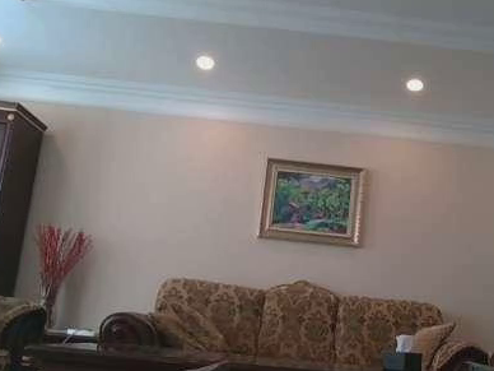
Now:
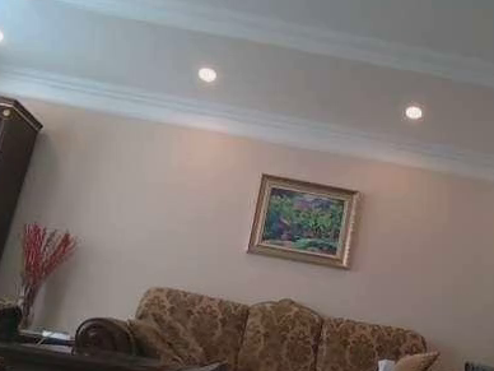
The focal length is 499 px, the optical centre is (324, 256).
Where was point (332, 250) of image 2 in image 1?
[343, 229]
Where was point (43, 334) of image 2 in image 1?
[69, 332]
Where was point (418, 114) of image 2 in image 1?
[420, 86]
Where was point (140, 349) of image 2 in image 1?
[163, 341]
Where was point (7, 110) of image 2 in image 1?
[11, 114]
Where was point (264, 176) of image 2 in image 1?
[269, 160]
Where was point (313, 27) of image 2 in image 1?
[308, 6]
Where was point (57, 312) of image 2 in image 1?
[79, 310]
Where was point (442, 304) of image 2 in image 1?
[455, 275]
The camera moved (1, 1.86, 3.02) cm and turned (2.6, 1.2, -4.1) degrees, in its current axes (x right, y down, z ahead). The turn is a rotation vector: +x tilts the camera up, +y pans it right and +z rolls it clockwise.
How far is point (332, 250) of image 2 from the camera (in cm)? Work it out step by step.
Match in image 1: (343, 229)
Lens distortion: small
With the camera's turn undone = (343, 229) rotated by (-2.6, -1.2, 4.1) degrees = (334, 253)
Disparity in y = 253 - 250 = 3 px, too small to triangulate
Estimated depth ≈ 381.1 cm
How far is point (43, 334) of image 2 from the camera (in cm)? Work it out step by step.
Match in image 1: (69, 332)
Lens distortion: small
With the camera's turn undone = (69, 332) rotated by (-2.6, -1.2, 4.1) degrees = (48, 337)
Disparity in x = 48 - 43 = 5 px, too small to triangulate
Estimated depth ≈ 272.0 cm
